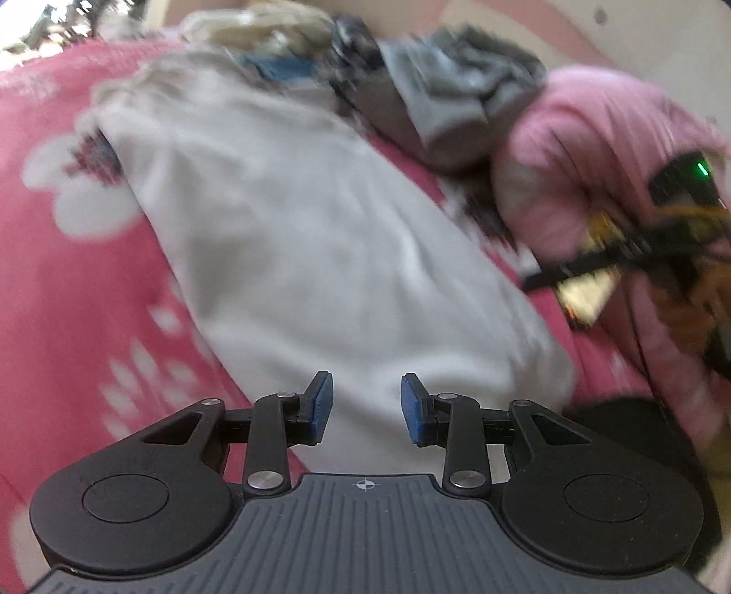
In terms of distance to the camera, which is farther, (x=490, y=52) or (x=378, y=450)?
(x=490, y=52)

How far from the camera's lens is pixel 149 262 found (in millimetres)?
202

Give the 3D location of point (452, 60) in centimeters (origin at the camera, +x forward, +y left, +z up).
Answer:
(42.6, -13.3, 37.6)

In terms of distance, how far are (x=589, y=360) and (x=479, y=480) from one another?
401mm

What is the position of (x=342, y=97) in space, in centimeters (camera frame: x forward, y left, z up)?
(46.7, 3.9, 32.0)

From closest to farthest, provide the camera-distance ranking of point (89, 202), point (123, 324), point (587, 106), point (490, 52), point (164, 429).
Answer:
point (164, 429) < point (123, 324) < point (89, 202) < point (587, 106) < point (490, 52)

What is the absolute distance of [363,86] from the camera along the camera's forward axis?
42.6 cm

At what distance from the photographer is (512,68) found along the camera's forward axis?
1.239 ft

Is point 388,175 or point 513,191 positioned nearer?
point 388,175

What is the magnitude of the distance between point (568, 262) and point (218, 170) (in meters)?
0.293

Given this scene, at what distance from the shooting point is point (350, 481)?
0.202ft

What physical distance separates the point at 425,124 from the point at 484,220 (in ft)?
0.524

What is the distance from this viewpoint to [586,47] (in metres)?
0.836

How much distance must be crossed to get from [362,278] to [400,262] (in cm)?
3.7

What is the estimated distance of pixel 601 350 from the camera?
1.296 feet

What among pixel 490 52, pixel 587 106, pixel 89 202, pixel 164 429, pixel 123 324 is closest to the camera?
pixel 164 429

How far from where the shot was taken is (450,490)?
60 mm

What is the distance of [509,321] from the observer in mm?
271

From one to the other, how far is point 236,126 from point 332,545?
374 millimetres

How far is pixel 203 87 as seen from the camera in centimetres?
33.8

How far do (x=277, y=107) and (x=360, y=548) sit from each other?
0.437 meters

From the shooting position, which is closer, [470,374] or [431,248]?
[470,374]

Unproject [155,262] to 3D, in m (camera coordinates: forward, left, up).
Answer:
(0.204, 0.147, 0.027)
